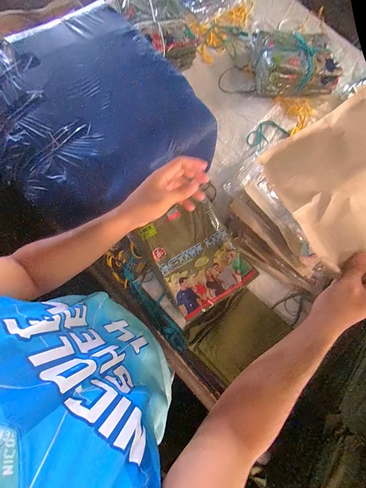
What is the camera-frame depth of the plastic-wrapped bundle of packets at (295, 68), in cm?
73.2
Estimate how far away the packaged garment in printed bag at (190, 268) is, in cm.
53.6
